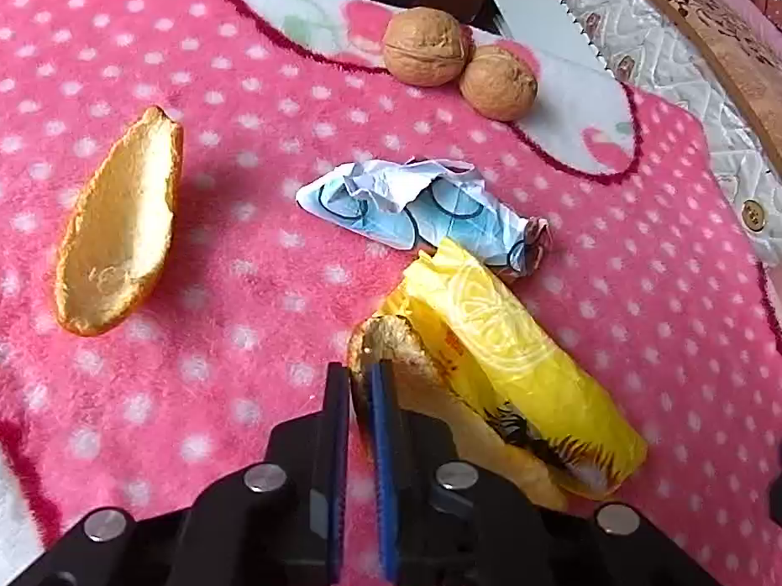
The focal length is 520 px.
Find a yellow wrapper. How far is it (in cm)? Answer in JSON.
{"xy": [489, 347], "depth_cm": 13.6}
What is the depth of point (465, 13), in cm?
130.2
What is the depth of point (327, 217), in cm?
15.8
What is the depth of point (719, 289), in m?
0.219
